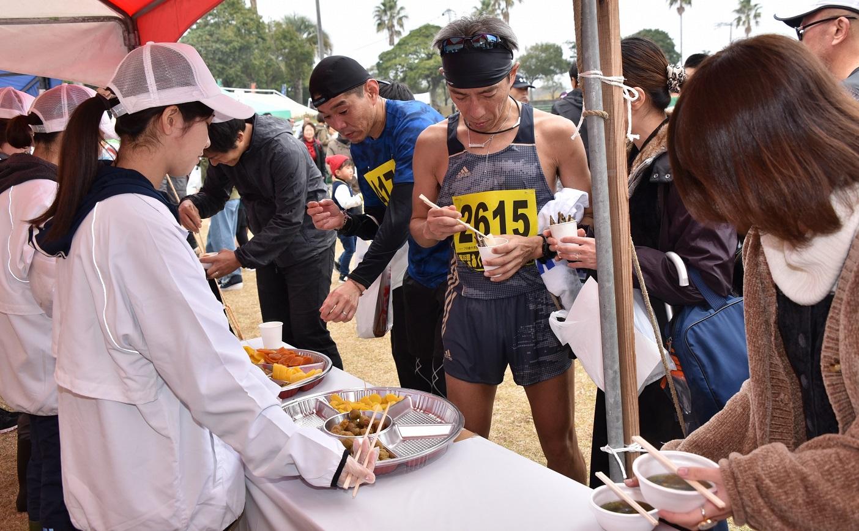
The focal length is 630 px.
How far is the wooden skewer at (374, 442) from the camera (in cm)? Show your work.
Edges: (388, 402), (352, 496)
True size ≈ 25.0 cm
Size in the image = √((388 − 352)² + (496 − 402)²) = 101 px
Depth = focal length × true size ÷ size in the image = 630 × 25.0 ÷ 101 = 155.9 cm
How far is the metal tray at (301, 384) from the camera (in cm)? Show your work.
Edges: (278, 394), (330, 359)
True size ≈ 21.2 cm
Size in the image = √((330 − 278)² + (394 − 359)²) = 63 px
Depth = focal length × true size ÷ size in the image = 630 × 21.2 ÷ 63 = 212.0 cm
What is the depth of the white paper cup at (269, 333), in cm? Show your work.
Edges: (271, 321), (271, 349)
True size ≈ 10.9 cm
Size in the image = 349 − 321 = 28 px
Depth = focal length × true size ÷ size in the image = 630 × 10.9 ÷ 28 = 245.2 cm
